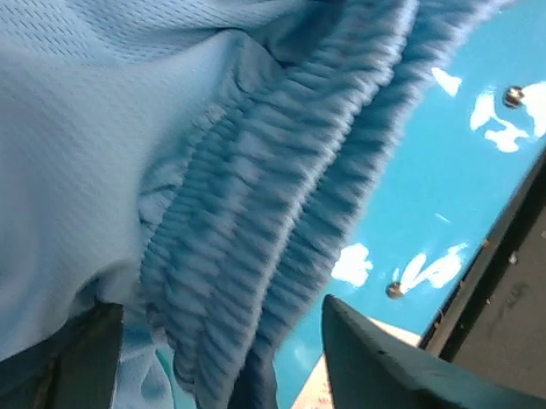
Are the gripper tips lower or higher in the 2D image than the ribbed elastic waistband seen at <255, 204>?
lower
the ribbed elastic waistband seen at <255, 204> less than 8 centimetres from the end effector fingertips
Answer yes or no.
yes
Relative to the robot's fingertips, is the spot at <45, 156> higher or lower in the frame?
higher
